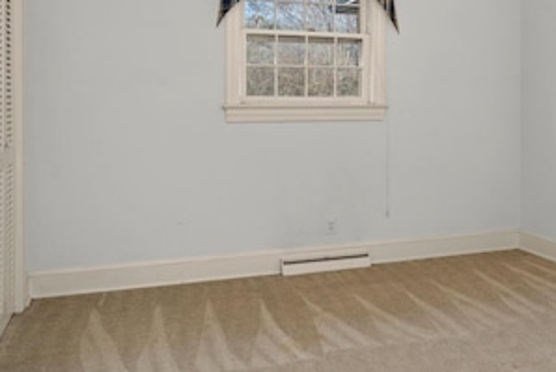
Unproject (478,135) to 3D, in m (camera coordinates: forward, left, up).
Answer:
(4.83, -1.60, 0.40)

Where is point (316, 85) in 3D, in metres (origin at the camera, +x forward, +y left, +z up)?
(4.59, -0.29, 0.74)

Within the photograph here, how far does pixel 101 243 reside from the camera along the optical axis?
4.30 meters

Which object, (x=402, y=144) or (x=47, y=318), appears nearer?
(x=47, y=318)

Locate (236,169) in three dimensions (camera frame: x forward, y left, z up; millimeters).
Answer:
(4442, 268, 125)

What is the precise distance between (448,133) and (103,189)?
250cm

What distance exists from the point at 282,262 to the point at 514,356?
1894 mm

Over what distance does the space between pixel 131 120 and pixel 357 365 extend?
7.21ft

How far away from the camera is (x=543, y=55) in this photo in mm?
4525

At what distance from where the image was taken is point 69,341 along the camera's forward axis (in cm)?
350

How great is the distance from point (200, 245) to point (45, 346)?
1.24m

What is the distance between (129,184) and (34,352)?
124 centimetres

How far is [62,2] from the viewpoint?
4066 mm

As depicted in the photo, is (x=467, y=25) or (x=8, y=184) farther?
(x=467, y=25)

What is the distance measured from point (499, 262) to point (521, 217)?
596mm

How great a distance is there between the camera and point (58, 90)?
4133 millimetres

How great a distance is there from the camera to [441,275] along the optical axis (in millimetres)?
4341

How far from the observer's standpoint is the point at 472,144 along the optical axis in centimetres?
483

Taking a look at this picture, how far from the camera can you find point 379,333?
11.1ft

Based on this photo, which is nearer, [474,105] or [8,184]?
[8,184]

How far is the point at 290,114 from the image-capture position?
4471 mm
